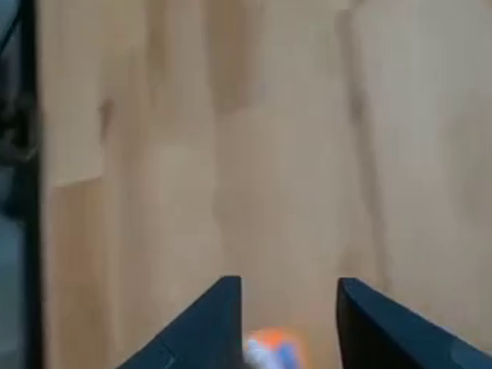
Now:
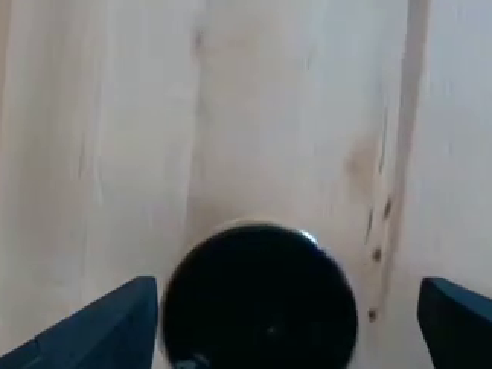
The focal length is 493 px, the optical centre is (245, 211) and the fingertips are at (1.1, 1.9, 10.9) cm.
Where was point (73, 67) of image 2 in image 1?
[145, 245]
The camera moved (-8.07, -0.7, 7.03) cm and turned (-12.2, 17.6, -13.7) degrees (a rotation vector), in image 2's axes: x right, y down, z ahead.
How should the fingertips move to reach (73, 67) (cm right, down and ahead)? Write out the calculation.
Match in image 1: (145, 245)
Lens distortion: small
With the camera's turn undone = (145, 245) rotated by (12.2, -17.6, 13.7) degrees = (-24, 89)
Parallax in x = -24 - 73 = -97 px
Pixels from centre = -24 - 245 = -269 px
Depth = (focal length * move right - pixels from centre * move ahead) / parallax = (493 * (-8.07) - (-269) * 7.03) / (-97) = (-3978.51 - (-1891.07)) / (-97) = -2087.44 / (-97) = 21.5 cm
Right of the camera = (x - centre x) * depth / focal length = (73 - 245) * 21.5 / 493 = -7.5 cm
Down from the camera = (y - centre y) * depth / focal length = (67 - 211) * 21.5 / 493 = -6.3 cm
Offset = (right, down, depth) - fingertips = (-7.5, -6.3, 21.5) - (1.1, 1.9, 10.9) = (-8.6, -8.2, 10.6) cm
Between the fingers? no
